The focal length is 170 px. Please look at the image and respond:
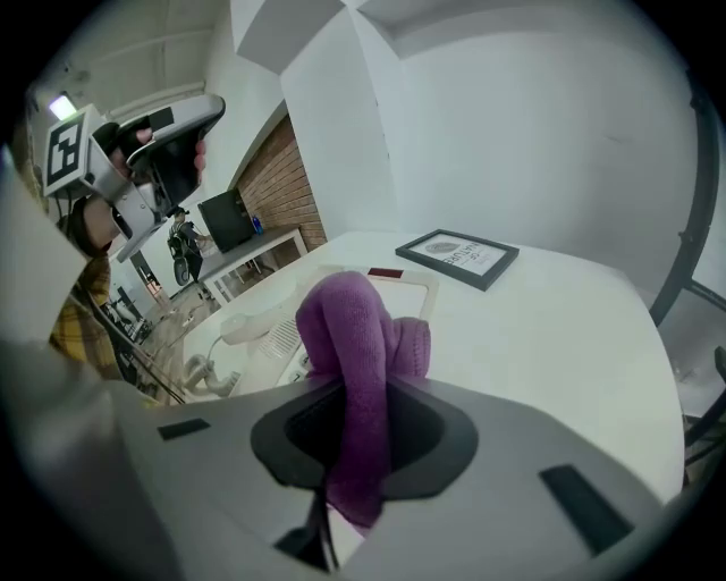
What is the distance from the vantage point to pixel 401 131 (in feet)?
1.267

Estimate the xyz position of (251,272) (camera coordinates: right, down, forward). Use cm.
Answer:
(-234.7, -26.7, 306.9)

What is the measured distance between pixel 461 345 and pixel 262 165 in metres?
1.812

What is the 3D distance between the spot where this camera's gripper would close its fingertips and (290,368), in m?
0.079

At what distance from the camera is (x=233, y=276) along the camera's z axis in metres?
2.946

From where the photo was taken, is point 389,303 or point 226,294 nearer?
point 389,303

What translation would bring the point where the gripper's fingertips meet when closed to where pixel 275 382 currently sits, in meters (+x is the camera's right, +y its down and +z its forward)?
(-0.080, 0.038, 0.032)

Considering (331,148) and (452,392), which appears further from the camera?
(331,148)

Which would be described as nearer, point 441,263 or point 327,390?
point 327,390

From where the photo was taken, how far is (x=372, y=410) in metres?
0.081

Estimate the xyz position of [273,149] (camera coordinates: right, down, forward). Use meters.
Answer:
(-0.684, -0.999, 0.962)

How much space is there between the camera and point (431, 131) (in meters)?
0.406

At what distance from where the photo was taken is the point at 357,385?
8.3cm

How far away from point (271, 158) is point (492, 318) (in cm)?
161.2

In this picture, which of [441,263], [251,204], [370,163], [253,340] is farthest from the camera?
[251,204]

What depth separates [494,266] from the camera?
245mm

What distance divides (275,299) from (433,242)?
0.376m

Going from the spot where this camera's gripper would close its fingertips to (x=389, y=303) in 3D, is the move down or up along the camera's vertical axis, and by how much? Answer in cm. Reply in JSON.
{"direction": "up", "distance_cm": 3.7}

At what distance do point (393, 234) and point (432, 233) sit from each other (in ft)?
0.431

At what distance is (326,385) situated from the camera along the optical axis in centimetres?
8.0

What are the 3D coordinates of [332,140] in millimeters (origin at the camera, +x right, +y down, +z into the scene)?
(-112, -470, 448)

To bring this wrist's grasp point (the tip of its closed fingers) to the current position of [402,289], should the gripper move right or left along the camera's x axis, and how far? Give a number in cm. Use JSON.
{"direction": "right", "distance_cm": 4.0}

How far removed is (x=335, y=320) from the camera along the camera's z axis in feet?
0.280

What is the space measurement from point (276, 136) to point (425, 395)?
1491mm

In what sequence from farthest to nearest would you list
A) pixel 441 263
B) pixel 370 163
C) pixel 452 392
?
pixel 370 163, pixel 441 263, pixel 452 392

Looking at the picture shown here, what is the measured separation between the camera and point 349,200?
0.560 meters

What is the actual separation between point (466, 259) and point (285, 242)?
1.765m
